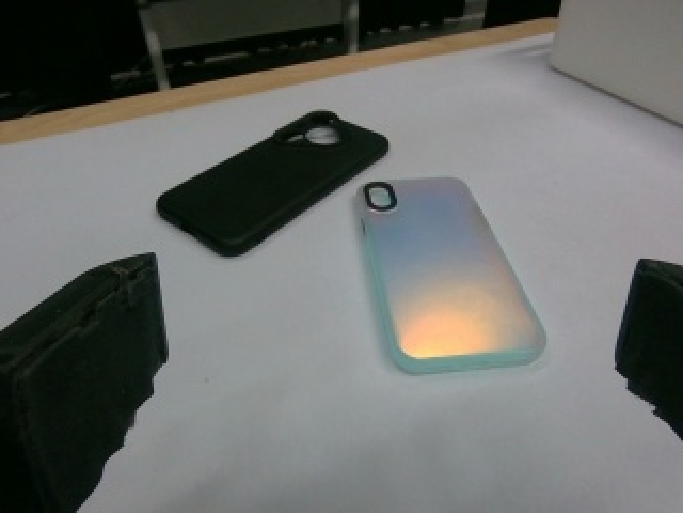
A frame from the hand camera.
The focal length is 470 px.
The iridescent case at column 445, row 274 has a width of 3.1 in.
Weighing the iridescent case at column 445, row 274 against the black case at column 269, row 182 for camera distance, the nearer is the iridescent case.
